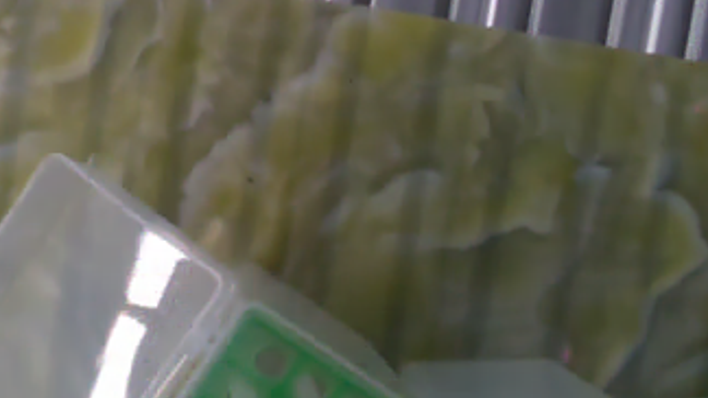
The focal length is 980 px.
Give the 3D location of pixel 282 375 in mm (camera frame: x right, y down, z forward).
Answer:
(-25, 63, 355)

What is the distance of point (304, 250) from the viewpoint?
0.486 m

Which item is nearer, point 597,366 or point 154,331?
point 154,331

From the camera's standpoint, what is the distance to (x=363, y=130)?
48.2cm

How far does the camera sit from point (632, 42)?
498mm

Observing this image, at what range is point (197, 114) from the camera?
1.544ft

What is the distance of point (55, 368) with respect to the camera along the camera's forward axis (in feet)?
1.561

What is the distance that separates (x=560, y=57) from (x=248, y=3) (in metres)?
0.155

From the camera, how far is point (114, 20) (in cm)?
46.0

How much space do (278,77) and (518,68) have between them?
0.118 meters

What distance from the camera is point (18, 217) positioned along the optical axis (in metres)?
0.465

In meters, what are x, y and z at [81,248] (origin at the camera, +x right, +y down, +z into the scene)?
(-0.132, 0.024, 0.471)

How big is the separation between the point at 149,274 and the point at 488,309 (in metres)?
0.168

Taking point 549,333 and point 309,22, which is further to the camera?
point 549,333

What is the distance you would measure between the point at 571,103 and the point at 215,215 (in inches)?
7.20

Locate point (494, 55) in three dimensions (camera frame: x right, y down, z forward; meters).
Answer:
(0.068, -0.070, 0.487)

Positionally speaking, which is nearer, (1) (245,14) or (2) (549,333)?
(1) (245,14)

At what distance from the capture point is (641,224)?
50.5 centimetres

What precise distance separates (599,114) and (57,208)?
269mm

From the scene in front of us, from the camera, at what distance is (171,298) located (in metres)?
0.479

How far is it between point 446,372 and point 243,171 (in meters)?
0.137
